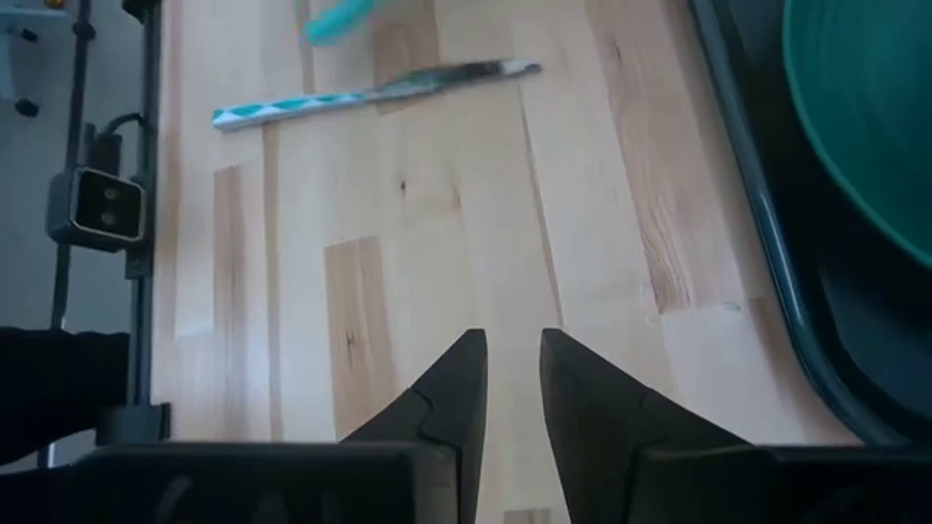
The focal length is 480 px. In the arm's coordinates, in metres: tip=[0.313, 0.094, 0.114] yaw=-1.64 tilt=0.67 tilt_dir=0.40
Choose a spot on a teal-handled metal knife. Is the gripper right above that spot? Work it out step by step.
Teal-handled metal knife: at (423, 82)
Going straight down, the gripper lands at: (578, 362)
Error right in the image ≈ -0.084 m
Error up in the image ≈ 0.166 m
Image right, in the arm's axes = (cos(yaw), sin(yaw)) = (cos(-1.64), sin(-1.64)) = (-0.069, -0.998)
Image up, in the arm's axes = (-sin(yaw), cos(yaw)) = (0.998, -0.069)
Move = error right × image right + error up × image up = -0.084 × (-0.069, -0.998) + 0.166 × (0.998, -0.069) = (0.171, 0.072) m
New position = tip + move = (0.313, 0.094) + (0.171, 0.072) = (0.484, 0.166) m
Distance to move = √(0.171² + 0.072²) = 0.186 m
Lined up (within 0.02 m)? 0.186 ≥ 0.02, so no
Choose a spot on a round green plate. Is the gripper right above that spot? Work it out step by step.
Round green plate: at (855, 41)
Going straight down, the gripper lands at: (578, 362)
Error right in the image ≈ 0.125 m
Error up in the image ≈ 0.135 m
Image right, in the arm's axes = (cos(yaw), sin(yaw)) = (cos(-1.64), sin(-1.64)) = (-0.069, -0.998)
Image up, in the arm's axes = (-sin(yaw), cos(yaw)) = (0.998, -0.069)
Move = error right × image right + error up × image up = 0.125 × (-0.069, -0.998) + 0.135 × (0.998, -0.069) = (0.126, -0.134) m
New position = tip + move = (0.313, 0.094) + (0.126, -0.134) = (0.439, -0.040) m
Distance to move = √(0.126² + (-0.134)²) = 0.184 m
Lined up (within 0.02 m)? 0.184 ≥ 0.02, so no
